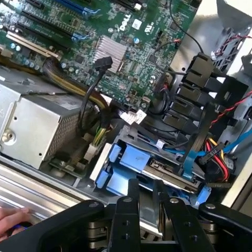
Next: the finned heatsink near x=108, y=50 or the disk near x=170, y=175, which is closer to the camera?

the disk

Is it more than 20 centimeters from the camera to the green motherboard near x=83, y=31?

yes

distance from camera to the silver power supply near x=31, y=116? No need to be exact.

~21 centimeters

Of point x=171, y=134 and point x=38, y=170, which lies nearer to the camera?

point x=38, y=170

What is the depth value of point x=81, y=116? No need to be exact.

~27 centimeters

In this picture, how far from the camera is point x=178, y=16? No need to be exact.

~32 centimeters

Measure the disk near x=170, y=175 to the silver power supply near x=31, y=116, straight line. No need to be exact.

~16 centimeters

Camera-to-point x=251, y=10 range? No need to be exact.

~24 centimeters

